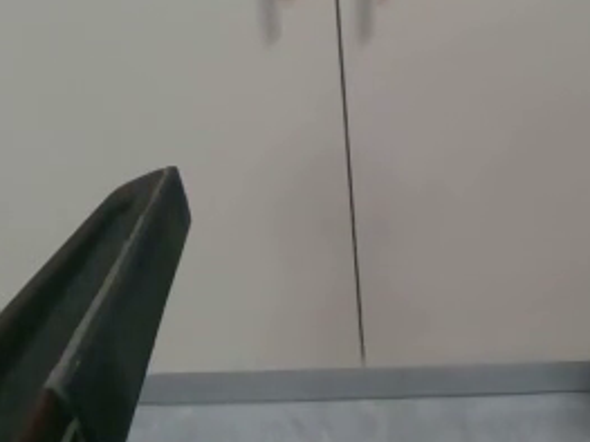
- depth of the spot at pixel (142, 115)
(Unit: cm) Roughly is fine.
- 69 cm
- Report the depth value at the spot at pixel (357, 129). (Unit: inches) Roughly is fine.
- 27 in
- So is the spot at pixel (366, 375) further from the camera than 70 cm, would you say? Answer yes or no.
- yes
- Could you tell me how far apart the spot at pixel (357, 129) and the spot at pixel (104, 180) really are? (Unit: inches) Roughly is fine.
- 10 in
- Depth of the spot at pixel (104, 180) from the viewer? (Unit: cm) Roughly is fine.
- 74 cm
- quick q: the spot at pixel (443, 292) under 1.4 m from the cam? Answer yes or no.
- yes
